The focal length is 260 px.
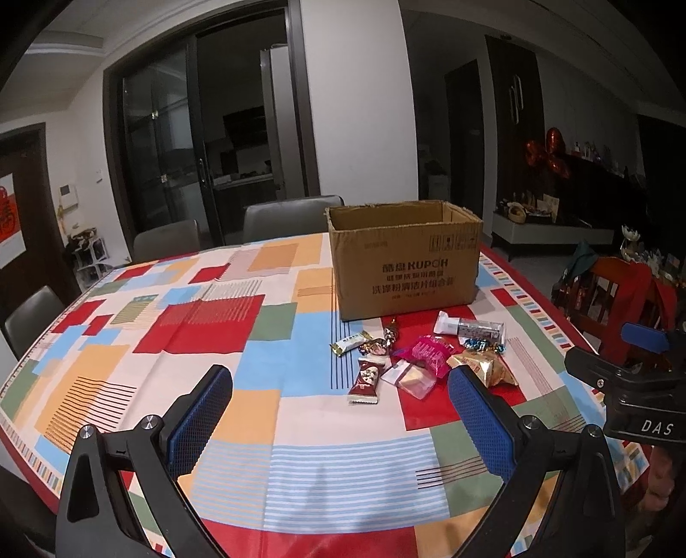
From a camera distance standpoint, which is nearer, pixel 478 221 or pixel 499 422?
pixel 499 422

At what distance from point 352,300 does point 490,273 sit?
1.096ft

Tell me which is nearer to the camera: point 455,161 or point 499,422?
point 499,422

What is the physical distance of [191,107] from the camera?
1190mm

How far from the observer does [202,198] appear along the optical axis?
5.010 ft

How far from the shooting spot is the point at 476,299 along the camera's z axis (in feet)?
1.423

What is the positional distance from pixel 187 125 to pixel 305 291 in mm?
1632

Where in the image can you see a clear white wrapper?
(412, 378)

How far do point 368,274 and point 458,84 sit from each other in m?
3.442

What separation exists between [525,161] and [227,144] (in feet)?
12.728

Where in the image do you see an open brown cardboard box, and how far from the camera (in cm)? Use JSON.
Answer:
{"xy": [407, 262], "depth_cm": 36.8}

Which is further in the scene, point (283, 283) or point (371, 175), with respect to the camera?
point (371, 175)

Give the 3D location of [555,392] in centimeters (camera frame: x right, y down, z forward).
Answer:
(27.5, 12.8, 23.4)

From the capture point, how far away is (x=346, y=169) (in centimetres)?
141.3

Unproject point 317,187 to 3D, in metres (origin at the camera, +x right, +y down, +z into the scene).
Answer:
(-0.129, -0.612, 1.465)

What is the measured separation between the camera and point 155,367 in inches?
13.55

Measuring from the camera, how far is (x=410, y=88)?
114.5cm

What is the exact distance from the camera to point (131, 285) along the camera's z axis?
2.198 ft

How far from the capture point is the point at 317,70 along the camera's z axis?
3.567 ft

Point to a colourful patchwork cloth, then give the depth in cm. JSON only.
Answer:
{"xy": [193, 326], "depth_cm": 44.0}

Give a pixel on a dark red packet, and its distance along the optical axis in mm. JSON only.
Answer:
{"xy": [365, 380], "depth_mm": 290}
